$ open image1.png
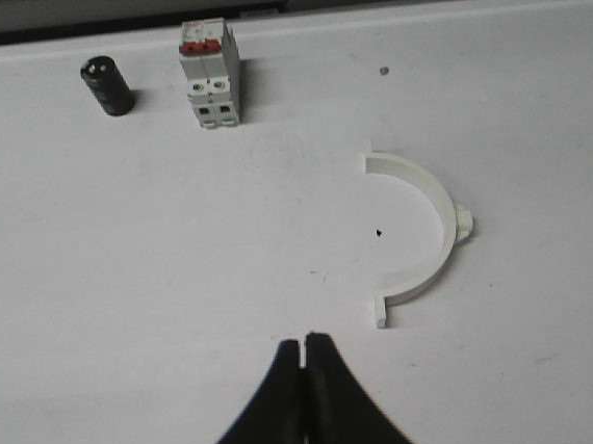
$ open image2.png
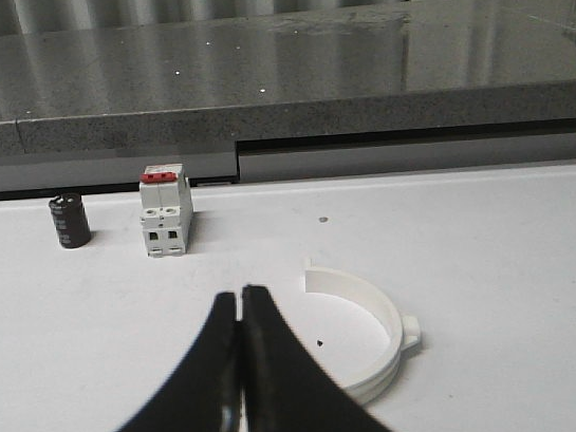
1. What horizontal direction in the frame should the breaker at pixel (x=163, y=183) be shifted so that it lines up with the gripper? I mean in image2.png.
Right
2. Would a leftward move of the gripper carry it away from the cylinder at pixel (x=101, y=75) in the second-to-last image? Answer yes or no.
No
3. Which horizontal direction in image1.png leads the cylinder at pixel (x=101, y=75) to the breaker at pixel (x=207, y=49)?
Right
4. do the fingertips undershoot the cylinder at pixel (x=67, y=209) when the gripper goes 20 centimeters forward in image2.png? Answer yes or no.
Yes
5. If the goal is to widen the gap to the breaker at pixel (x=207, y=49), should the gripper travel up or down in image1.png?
Down
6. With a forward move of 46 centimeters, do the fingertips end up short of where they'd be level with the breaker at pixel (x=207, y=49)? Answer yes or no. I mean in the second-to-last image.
No
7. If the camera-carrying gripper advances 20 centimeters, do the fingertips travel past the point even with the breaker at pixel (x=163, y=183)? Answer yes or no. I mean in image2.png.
No
